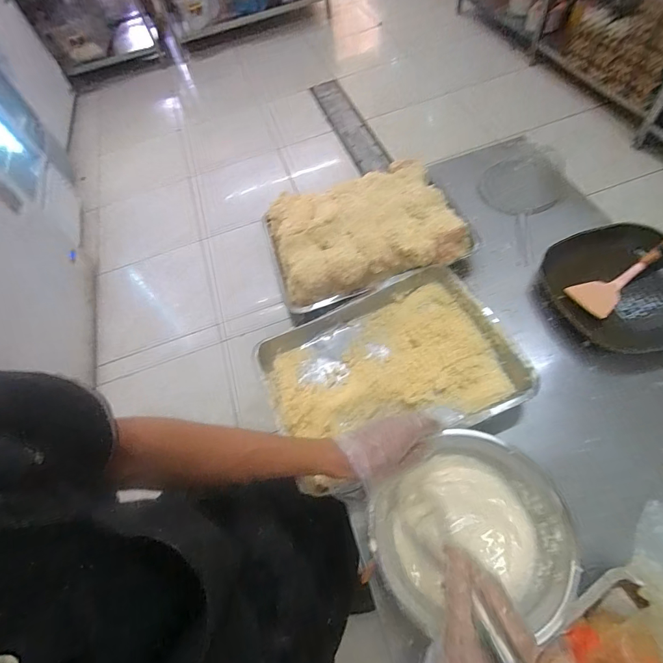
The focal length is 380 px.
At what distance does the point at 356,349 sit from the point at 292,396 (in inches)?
5.57

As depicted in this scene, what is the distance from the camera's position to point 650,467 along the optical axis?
20.76 inches

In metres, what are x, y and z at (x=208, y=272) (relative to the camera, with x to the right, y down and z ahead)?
(-0.731, -0.349, 2.237)

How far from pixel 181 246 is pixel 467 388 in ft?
7.139

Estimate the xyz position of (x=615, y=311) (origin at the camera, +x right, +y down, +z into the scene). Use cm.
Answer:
(48.0, -3.4, 63.8)

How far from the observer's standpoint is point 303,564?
518 mm

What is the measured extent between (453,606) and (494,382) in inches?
13.22

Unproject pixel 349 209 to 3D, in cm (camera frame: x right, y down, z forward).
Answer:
(3.5, -23.7, 73.5)

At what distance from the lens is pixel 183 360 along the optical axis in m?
1.843

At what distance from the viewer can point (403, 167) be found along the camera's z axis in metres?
0.805

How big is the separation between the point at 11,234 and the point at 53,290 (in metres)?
0.313

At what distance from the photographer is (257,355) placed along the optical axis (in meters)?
0.636

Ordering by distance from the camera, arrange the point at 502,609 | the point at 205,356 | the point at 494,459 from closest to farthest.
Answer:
the point at 502,609 < the point at 494,459 < the point at 205,356

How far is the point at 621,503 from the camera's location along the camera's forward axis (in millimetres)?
511

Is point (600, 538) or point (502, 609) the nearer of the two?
point (502, 609)

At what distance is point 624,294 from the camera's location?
2.133 ft

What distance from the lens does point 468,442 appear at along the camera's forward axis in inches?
20.10

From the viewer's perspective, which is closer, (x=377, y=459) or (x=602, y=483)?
(x=377, y=459)

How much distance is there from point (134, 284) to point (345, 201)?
1894 mm

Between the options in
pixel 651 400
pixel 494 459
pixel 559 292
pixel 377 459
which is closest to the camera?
pixel 377 459

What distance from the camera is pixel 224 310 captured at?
2.069 metres

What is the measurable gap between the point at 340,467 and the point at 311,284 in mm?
330
